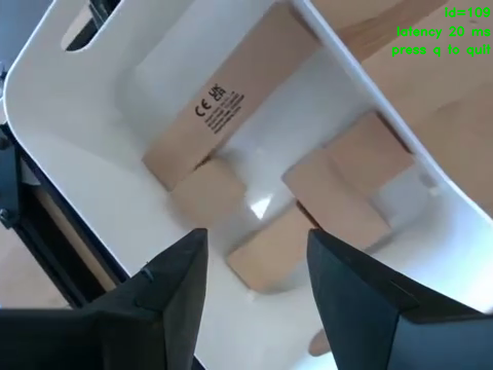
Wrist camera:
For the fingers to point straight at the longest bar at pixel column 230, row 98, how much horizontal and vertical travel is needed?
Left 0.5 in, then up 1.5 in
